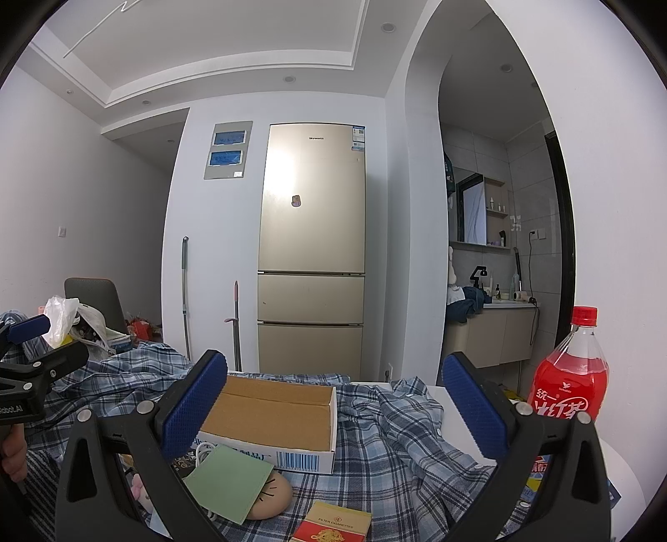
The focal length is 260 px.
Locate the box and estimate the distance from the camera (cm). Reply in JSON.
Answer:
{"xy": [271, 417], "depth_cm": 35.9}

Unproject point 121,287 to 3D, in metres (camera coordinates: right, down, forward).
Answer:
(-2.627, 0.117, 2.394)

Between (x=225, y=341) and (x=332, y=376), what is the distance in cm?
139.2

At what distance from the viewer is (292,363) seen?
1224mm

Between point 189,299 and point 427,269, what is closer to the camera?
point 427,269

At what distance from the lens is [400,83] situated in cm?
132.8

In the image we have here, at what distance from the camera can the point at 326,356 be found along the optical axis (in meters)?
1.231

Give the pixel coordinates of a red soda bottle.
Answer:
(569,387)

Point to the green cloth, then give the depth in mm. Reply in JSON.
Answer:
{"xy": [227, 483], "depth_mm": 173}

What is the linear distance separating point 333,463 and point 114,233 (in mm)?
3368

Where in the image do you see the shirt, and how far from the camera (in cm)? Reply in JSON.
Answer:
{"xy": [396, 450], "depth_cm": 26.6}

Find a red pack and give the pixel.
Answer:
[333, 525]

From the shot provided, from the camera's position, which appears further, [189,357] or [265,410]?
[189,357]

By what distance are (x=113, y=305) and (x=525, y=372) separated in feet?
9.076

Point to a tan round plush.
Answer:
[273,496]

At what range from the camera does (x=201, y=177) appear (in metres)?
1.665

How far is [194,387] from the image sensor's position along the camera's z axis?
2.97 inches

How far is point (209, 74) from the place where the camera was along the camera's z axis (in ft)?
4.401

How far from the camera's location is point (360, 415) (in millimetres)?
374

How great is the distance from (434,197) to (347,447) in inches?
53.67

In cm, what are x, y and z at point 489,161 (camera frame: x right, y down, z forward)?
(138.8, -103.7, 179.2)

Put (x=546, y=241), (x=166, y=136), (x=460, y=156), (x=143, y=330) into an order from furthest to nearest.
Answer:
(x=143, y=330) > (x=166, y=136) > (x=460, y=156) > (x=546, y=241)

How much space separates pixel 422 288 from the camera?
52.56 inches
